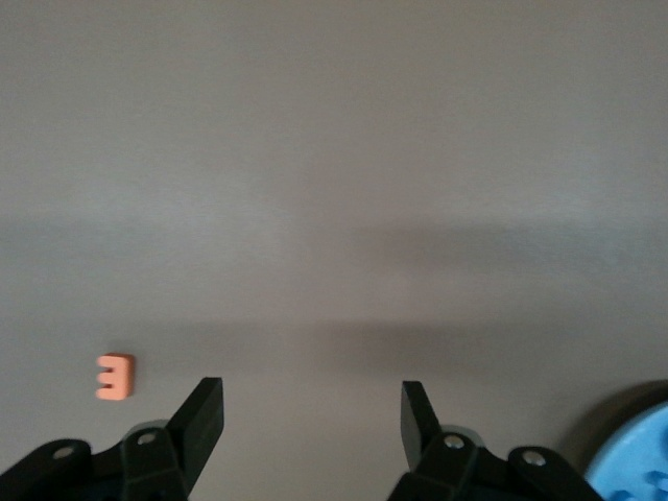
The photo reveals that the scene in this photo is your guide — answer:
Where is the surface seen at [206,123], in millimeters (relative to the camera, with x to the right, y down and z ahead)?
(-92, -92, 282)

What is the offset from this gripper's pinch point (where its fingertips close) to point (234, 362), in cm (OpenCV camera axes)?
(-6.4, 1.6, 12.7)

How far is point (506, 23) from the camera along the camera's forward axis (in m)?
0.275

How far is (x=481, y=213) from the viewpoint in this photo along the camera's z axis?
0.283 meters

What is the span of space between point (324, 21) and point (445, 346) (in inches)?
9.53

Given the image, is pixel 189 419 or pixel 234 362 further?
pixel 234 362

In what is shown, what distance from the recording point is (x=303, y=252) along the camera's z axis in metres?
0.286

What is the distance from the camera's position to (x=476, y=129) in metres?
0.280

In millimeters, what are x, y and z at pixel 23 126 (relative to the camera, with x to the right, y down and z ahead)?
(-222, -91, 283)

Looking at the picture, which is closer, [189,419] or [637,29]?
[189,419]

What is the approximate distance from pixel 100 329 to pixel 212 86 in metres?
0.192

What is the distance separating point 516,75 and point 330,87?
0.128m

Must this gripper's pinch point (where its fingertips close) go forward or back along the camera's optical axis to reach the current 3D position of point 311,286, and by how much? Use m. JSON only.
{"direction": "forward", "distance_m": 0.123}

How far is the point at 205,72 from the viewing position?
0.280m

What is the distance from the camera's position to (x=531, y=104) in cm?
27.8

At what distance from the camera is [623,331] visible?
28.6cm

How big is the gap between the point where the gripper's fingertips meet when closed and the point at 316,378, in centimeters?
13.0

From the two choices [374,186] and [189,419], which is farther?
[374,186]

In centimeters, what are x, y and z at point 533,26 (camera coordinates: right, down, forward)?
(13.5, -15.7, 27.5)

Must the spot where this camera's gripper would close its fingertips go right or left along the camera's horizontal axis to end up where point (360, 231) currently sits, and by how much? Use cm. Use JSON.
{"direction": "right", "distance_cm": 2.7}

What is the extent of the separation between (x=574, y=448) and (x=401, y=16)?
331 millimetres

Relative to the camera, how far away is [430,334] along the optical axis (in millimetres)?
288

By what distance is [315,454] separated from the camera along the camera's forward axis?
0.295m

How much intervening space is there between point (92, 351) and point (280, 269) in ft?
0.494

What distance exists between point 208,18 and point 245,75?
0.047 m
